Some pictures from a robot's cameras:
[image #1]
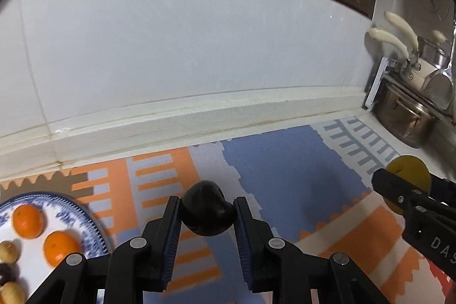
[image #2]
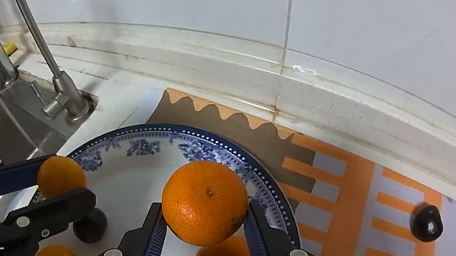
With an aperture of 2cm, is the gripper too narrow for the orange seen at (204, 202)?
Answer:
yes
